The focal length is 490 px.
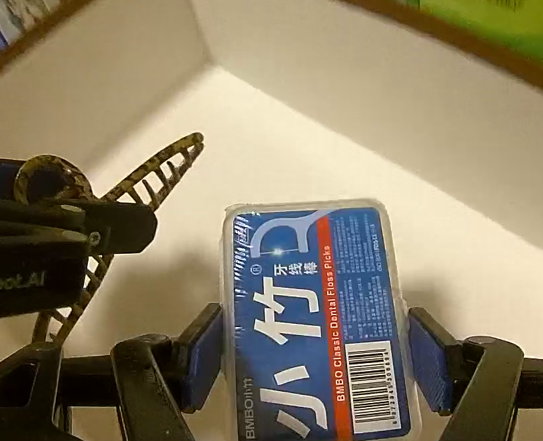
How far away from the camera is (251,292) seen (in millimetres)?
136

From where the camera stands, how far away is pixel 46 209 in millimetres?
130

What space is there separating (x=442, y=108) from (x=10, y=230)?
0.656 feet

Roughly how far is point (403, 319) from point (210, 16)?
0.275 meters

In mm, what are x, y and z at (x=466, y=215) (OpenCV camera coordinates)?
(112, -2, 271)

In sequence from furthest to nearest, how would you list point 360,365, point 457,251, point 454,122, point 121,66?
point 121,66 → point 457,251 → point 454,122 → point 360,365

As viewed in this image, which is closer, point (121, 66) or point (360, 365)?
point (360, 365)

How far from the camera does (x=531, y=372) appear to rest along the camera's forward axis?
83mm

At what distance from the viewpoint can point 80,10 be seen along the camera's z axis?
10.77 inches

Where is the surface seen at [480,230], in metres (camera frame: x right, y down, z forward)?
(0.118, 0.007, 0.264)

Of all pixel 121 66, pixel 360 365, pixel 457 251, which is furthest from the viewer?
pixel 121 66

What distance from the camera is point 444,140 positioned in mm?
247

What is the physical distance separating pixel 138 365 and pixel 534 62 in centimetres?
18.1

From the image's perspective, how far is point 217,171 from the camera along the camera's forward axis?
324mm

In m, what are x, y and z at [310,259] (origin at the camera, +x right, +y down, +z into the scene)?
(0.011, 0.011, 0.140)

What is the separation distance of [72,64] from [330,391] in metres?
0.264

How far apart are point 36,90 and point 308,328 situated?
9.63 inches

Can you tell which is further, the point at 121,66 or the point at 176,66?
the point at 176,66

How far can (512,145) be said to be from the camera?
0.695 feet

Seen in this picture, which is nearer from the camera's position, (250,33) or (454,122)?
(454,122)

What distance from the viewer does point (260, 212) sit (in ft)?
0.486

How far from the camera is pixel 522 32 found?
307mm

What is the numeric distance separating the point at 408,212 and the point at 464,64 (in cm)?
10.4
